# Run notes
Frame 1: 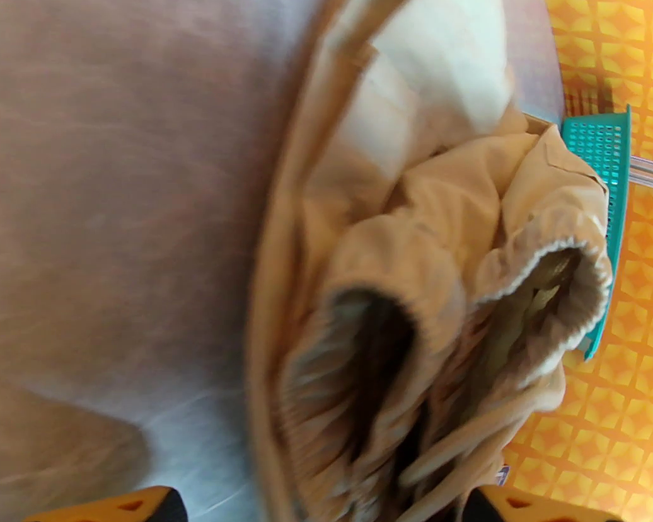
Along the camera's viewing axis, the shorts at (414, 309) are 0.09 m out.
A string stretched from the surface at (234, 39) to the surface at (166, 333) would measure 0.07 m.
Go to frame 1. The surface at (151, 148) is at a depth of 0.08 m.
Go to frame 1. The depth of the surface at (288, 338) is 0.10 m.
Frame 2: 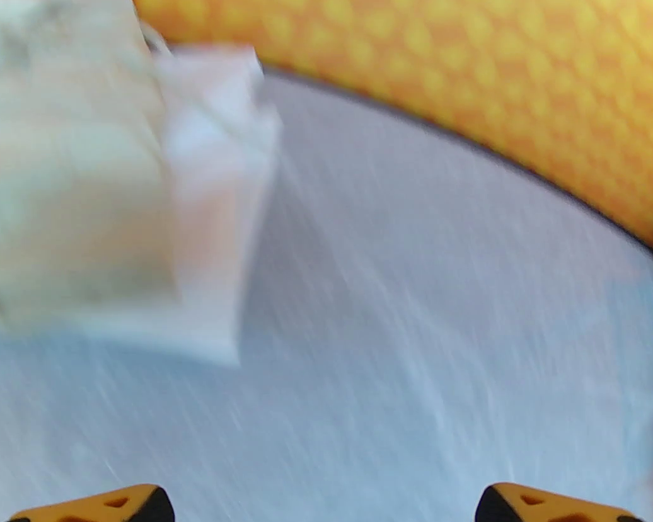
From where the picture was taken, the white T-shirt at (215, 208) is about 0.27 m away.
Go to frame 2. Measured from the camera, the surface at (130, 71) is 0.22 m away.
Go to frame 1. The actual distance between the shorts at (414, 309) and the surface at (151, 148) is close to 0.06 m.
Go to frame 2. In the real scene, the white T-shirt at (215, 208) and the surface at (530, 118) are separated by 0.33 m, point to point.
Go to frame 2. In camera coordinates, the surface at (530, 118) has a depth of 0.38 m.
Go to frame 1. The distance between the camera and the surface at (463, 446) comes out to 0.10 m.
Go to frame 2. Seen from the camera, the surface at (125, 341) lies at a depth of 0.22 m.
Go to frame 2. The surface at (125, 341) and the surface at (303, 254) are 0.13 m apart.
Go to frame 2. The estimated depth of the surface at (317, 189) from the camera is 0.31 m.
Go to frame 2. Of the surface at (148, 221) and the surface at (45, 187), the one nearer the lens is the surface at (45, 187).
